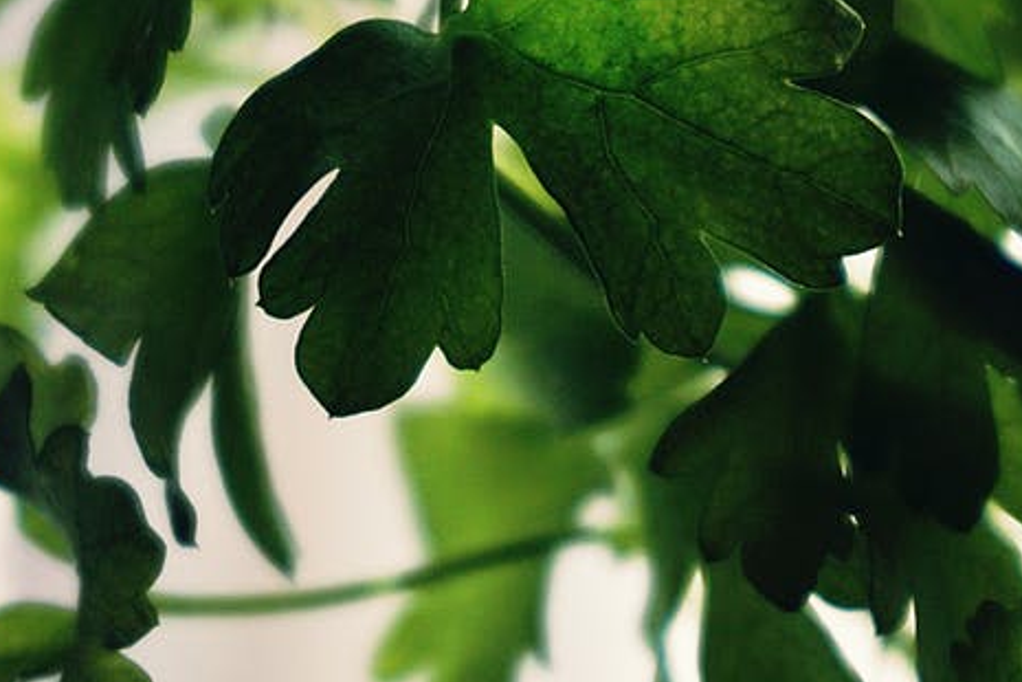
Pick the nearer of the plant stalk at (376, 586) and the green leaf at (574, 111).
That would be the green leaf.
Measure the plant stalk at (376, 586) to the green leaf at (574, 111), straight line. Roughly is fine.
roughly 5 cm
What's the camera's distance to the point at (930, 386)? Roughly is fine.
About 21 cm.
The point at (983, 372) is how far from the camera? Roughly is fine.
That's 21 cm.
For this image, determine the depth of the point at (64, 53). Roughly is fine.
The depth is 23 cm.
